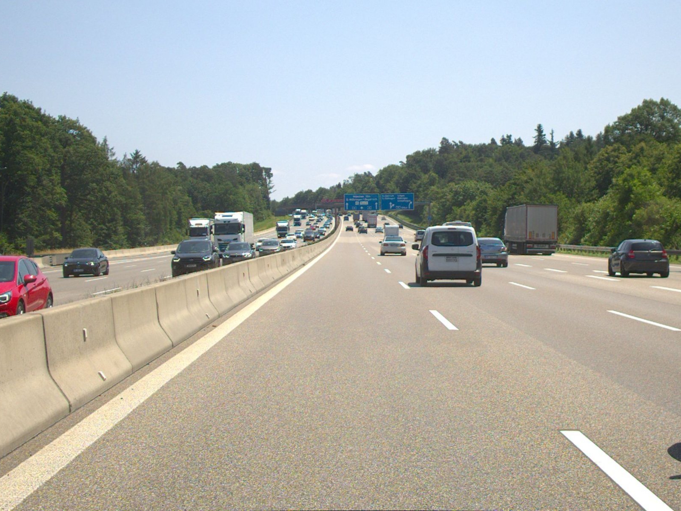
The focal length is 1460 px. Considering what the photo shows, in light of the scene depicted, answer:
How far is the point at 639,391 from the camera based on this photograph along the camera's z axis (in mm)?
14112

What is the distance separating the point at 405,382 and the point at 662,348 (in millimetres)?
5635

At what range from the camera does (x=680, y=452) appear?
10.1 metres

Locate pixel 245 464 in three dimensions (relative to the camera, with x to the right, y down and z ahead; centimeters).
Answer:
(-62, 137, 962)

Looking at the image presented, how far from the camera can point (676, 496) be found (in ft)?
27.8

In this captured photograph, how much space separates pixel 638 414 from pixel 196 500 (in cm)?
531

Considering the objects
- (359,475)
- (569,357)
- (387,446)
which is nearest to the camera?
(359,475)

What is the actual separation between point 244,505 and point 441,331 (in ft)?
46.6

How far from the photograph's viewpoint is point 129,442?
34.3 feet

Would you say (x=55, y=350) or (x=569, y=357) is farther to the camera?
(x=569, y=357)

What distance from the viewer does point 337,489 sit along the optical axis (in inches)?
341

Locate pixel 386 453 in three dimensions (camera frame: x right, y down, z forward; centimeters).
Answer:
(32, 136, 1007)

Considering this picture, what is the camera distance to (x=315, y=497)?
831 centimetres

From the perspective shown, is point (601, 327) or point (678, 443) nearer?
point (678, 443)

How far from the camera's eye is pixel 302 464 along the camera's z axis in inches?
376

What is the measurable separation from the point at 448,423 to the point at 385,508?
3583 millimetres

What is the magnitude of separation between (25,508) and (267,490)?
1426 mm

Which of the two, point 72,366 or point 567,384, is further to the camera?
point 567,384

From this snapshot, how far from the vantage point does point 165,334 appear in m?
17.9

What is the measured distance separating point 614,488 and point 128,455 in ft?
10.8

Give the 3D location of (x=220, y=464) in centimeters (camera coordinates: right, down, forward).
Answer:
(-78, 136, 954)

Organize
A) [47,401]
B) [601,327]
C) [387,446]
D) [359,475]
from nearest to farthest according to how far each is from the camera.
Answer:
1. [359,475]
2. [387,446]
3. [47,401]
4. [601,327]

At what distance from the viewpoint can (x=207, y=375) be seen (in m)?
15.3
